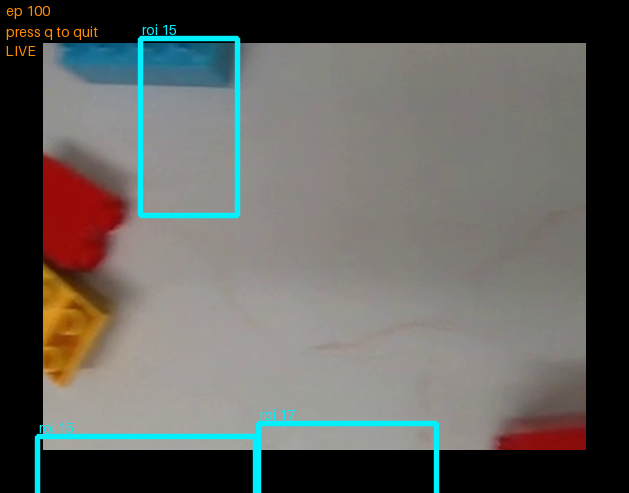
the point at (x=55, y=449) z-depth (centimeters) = 23.6
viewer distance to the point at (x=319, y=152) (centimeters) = 22.0
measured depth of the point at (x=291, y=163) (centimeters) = 22.2
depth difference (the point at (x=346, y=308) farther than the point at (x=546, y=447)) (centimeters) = 5.0
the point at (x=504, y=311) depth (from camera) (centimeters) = 19.6
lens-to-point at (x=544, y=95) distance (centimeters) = 20.1
